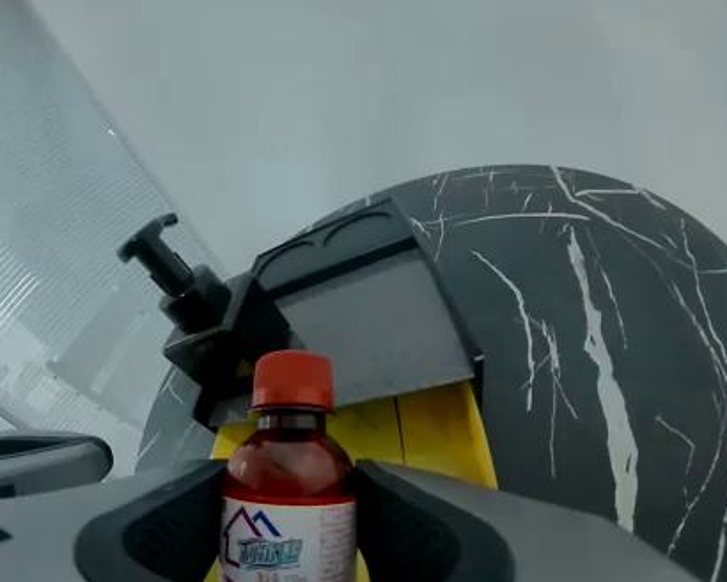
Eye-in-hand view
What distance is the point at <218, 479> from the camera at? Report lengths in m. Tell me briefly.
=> Along the camera's viewing axis, the point at <218, 479> is 0.063 m out.
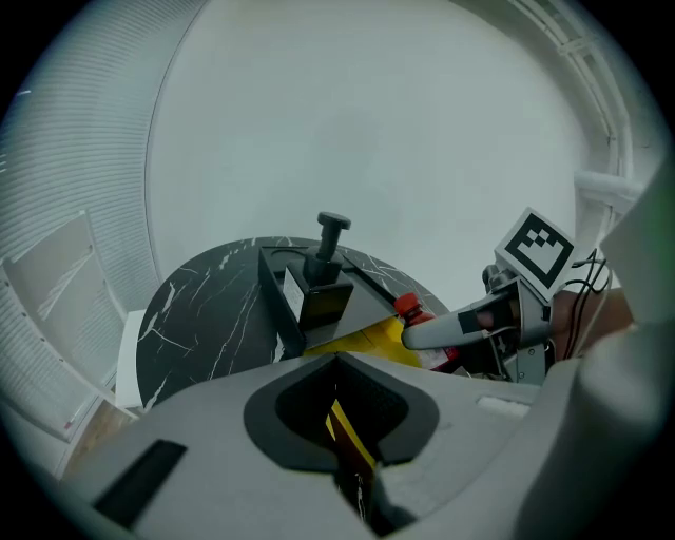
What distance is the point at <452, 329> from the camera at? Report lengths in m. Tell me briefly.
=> Along the camera's viewing axis, the point at <452, 329> is 0.119 m out.
